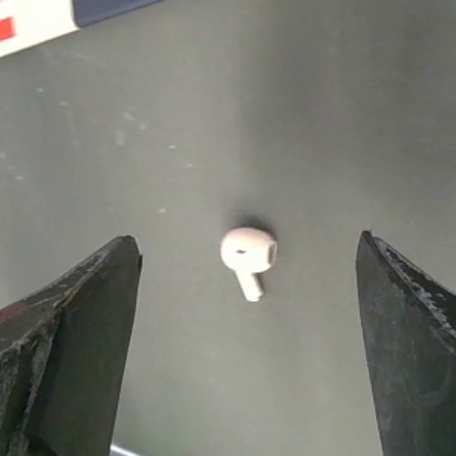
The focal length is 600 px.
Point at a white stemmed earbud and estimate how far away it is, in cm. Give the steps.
Position in the image: (248, 250)
Opposite edges: (221, 254), (266, 269)
Size in the image = √((266 - 221)² + (269 - 254)²) = 47 px
True size ≈ 1.6 cm
Depth = focal length · true size / size in the image = 600 · 1.6 / 47 = 20.4 cm
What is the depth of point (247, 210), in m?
0.210
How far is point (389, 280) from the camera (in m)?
0.113
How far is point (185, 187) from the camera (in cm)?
21.9
